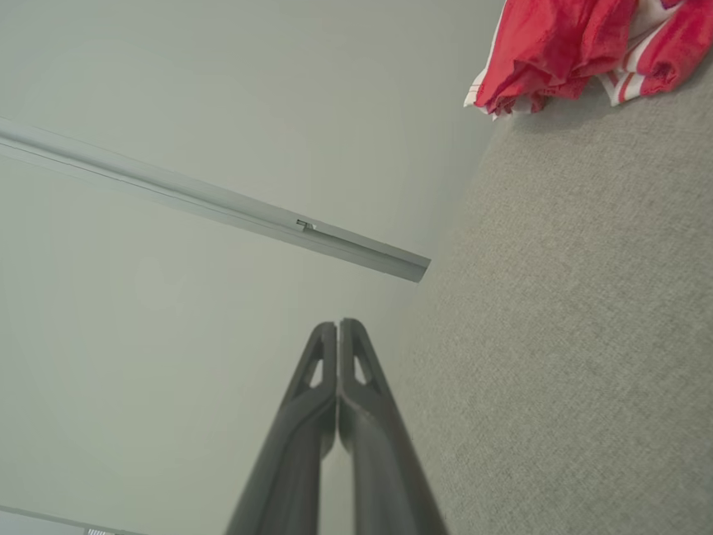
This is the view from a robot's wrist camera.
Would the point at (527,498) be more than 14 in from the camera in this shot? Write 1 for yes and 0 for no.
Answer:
0
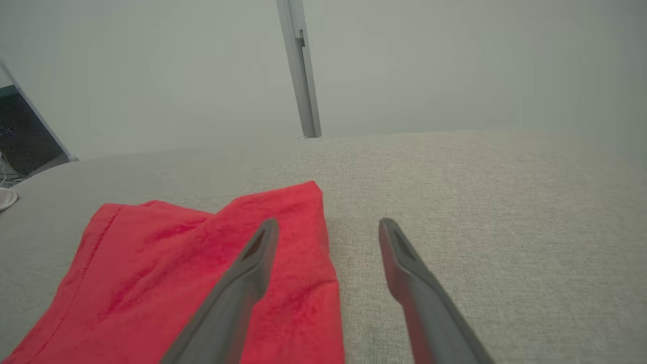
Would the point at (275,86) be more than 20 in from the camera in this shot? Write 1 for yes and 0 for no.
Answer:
1
